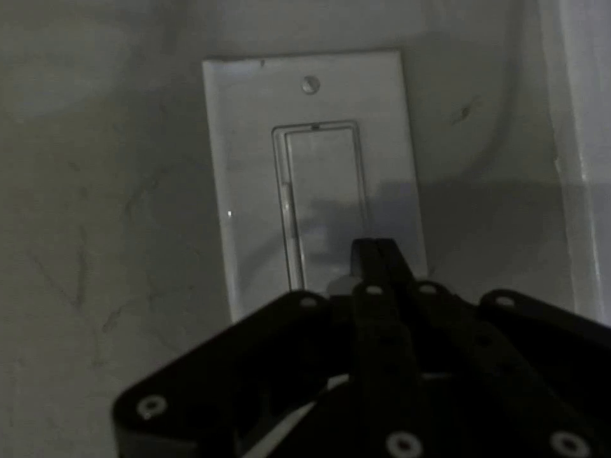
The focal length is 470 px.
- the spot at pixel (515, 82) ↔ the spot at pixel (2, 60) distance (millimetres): 203
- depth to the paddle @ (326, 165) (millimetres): 184
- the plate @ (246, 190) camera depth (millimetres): 178
